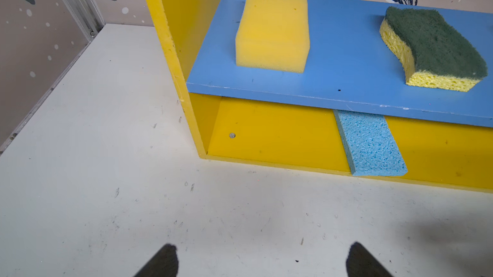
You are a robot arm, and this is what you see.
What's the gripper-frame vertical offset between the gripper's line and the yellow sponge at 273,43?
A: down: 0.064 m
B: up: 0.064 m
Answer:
B
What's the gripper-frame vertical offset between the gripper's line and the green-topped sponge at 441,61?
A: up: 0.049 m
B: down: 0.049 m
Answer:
A
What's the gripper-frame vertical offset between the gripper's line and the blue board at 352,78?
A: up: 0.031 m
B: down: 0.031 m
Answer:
A
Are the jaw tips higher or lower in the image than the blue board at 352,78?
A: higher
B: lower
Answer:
B
